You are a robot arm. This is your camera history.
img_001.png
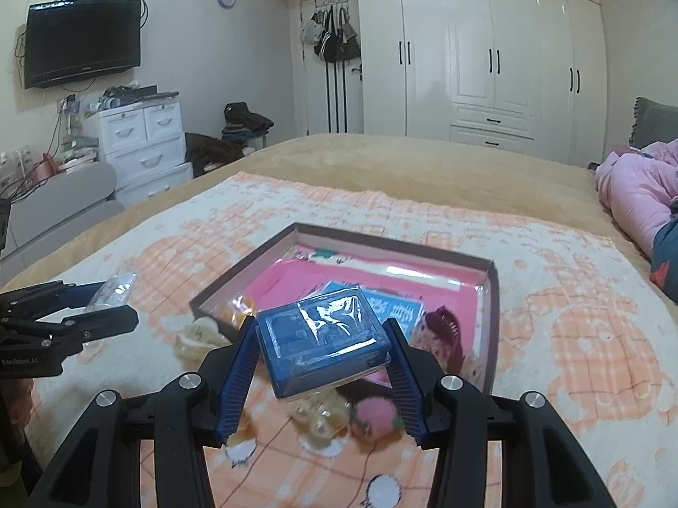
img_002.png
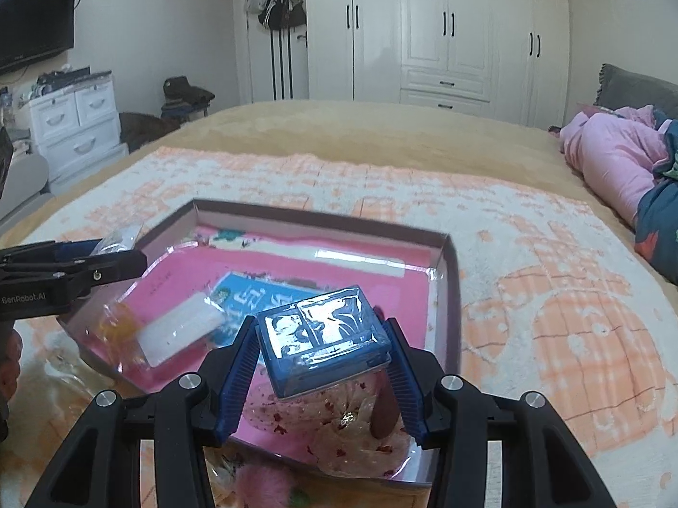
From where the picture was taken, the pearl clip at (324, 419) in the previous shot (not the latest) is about 19.7 cm away.
